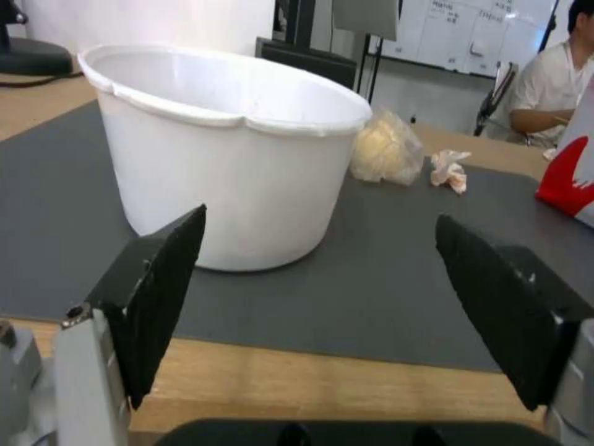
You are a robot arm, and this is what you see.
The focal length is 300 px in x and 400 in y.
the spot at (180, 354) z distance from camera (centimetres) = 16.5
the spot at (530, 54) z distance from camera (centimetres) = 277.2
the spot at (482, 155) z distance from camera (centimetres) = 64.0
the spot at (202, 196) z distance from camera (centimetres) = 18.7
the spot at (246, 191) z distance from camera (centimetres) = 19.0
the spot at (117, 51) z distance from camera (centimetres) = 26.6
